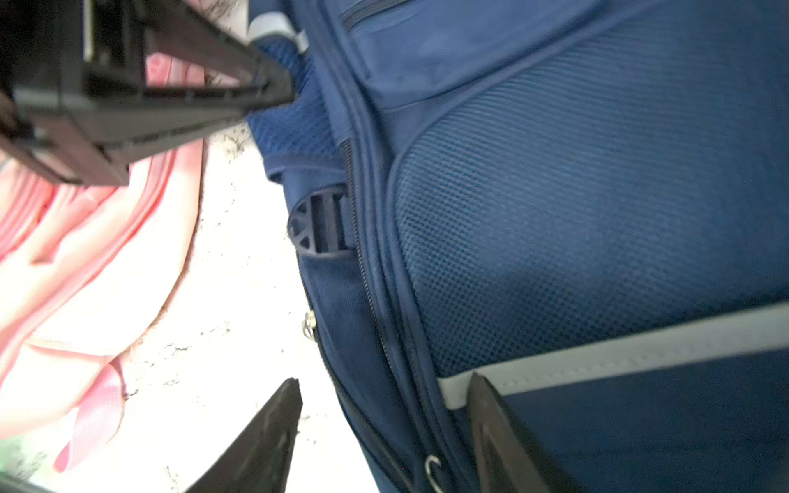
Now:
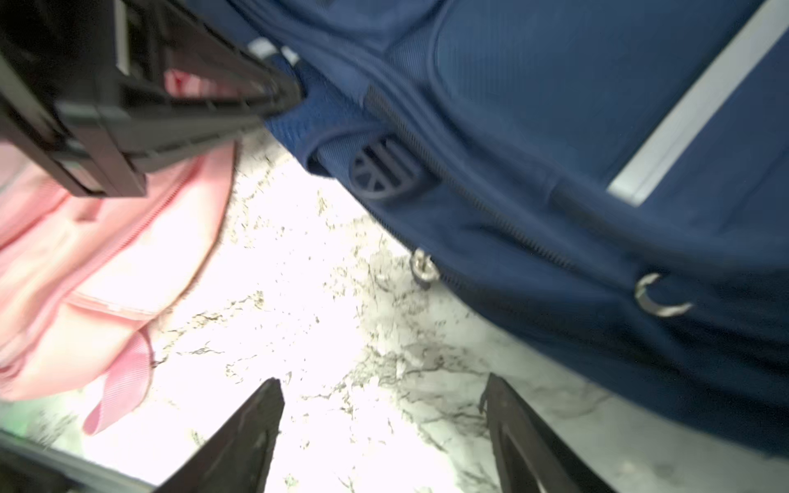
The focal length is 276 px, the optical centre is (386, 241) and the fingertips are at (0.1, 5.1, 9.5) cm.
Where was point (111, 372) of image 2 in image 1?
[82, 407]
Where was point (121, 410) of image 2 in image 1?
[93, 444]
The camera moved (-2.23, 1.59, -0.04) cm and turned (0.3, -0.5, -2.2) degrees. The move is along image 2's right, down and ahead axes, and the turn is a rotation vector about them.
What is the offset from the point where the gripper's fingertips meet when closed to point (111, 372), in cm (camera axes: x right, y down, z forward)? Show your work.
In image 1: (82, 407)
Lens distortion: small
With the camera's turn undone = (82, 407) rotated by (-0.3, 0.5, 2.2) degrees = (80, 396)
Parallax in x = 80 - 111 = -31 px
Pixels from centre = 80 - 386 = -306 px
Depth = (focal length · move right - pixels from centre · move ahead) / parallax = (276 · (-2.23) - (-306) · (-0.04)) / (-31) = (-615.48 - 12.24) / (-31) = -627.72 / (-31) = 20.2 cm
Right of the camera ≈ -20.1 cm
Down from the camera ≈ 9.0 cm
Offset = (right, down, depth) - fingertips = (-20.1, 9.0, 20.2) - (0.1, 5.1, 9.5) = (-20.2, 3.9, 10.7) cm
Would the fingertips close on that exact spot? no
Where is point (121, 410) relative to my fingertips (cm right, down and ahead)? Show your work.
In image 1: (93, 444)
Lens distortion: small
With the camera's turn undone = (93, 444) rotated by (-0.3, 0.5, 2.2) degrees = (89, 433)
Parallax in x = 89 - 121 = -32 px
Pixels from centre = 89 - 386 = -297 px
Depth = (focal length · move right - pixels from centre · move ahead) / parallax = (276 · (-2.23) - (-297) · (-0.04)) / (-32) = (-615.48 - 11.88) / (-32) = -627.36 / (-32) = 19.6 cm
Right of the camera ≈ -18.8 cm
Down from the camera ≈ 11.2 cm
Offset = (right, down, depth) - fingertips = (-18.8, 11.2, 19.6) - (0.1, 5.1, 9.5) = (-18.9, 6.1, 10.1) cm
Would the fingertips close on that exact spot? no
